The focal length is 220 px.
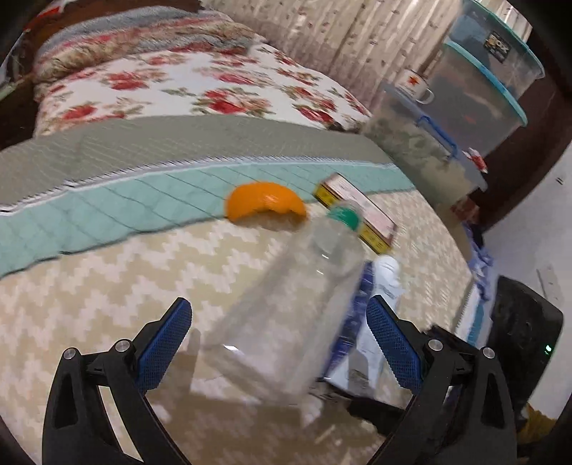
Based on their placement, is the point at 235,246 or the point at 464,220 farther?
the point at 464,220

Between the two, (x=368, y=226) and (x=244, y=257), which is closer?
(x=244, y=257)

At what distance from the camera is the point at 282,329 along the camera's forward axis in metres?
0.107

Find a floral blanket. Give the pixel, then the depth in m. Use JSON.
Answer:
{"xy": [200, 89], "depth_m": 0.523}

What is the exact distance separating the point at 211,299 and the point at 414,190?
563mm

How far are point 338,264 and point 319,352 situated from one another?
6.3 centimetres

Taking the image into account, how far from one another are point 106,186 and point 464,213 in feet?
5.257

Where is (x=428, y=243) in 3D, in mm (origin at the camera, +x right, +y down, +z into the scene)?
(291, 6, 362)

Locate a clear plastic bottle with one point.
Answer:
(286, 315)

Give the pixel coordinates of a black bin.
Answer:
(522,322)

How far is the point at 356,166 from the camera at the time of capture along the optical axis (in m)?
0.412

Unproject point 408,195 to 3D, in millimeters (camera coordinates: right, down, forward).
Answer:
(308, -108, 457)

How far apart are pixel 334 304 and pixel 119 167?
0.251 m

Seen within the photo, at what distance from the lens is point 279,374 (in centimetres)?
9.2

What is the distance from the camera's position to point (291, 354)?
0.331 feet

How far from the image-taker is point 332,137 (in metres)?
0.469

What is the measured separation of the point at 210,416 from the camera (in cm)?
10.6

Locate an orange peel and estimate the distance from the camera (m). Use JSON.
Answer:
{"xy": [265, 200], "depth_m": 0.202}

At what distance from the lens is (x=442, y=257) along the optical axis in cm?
36.1

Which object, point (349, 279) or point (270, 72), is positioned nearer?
point (349, 279)

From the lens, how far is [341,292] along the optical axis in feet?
0.455

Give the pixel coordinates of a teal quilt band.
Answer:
(107, 211)
